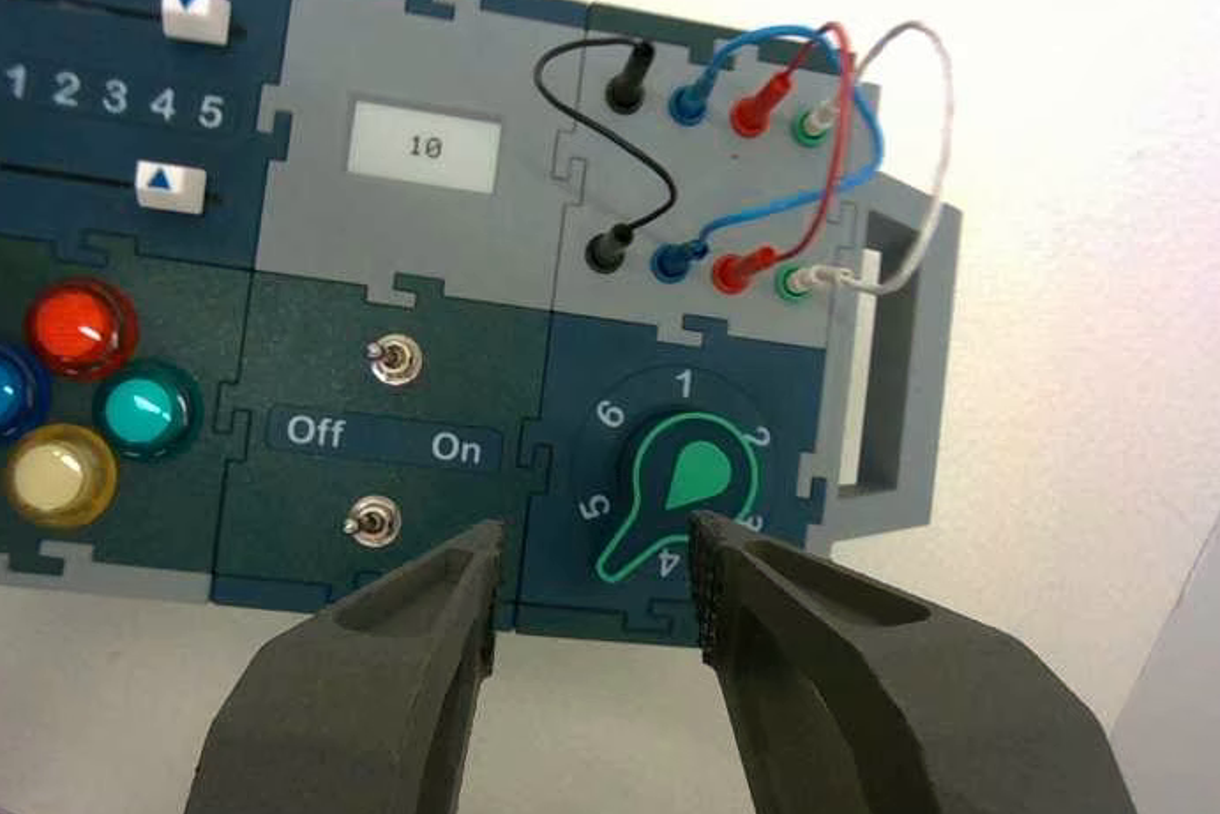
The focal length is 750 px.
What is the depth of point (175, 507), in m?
0.239
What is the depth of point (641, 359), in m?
0.255
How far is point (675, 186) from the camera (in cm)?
25.6
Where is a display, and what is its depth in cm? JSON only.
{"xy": [424, 147], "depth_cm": 24.9}
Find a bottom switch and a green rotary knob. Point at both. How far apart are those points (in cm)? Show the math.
Bottom switch: at (373, 521), depth ≈ 24.4 cm
Green rotary knob: at (684, 481), depth ≈ 23.5 cm
Offset in the image plane ≈ 10.0 cm
Depth offset = 24.4 − 23.5 = 0.9 cm
Total distance = √(offset in the image plane² + depth offset²) = √(10.0² + 0.9²) = 10.0 cm
